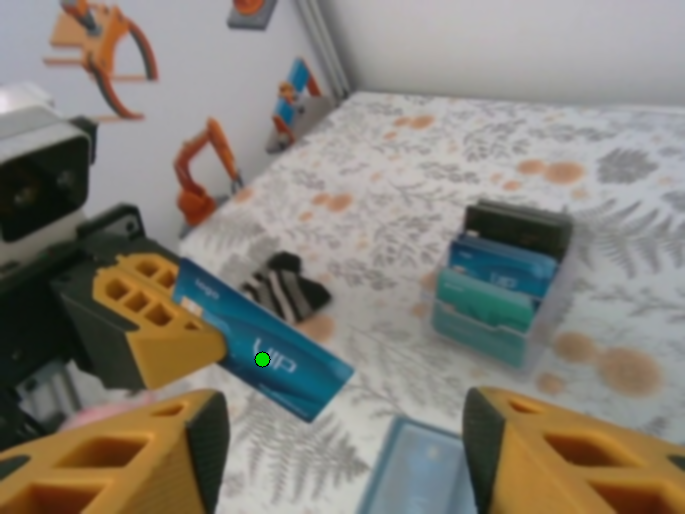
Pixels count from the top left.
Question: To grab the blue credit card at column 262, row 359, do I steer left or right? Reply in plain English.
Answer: Pretty sure it's left.

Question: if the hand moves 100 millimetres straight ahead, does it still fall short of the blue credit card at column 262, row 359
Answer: No.

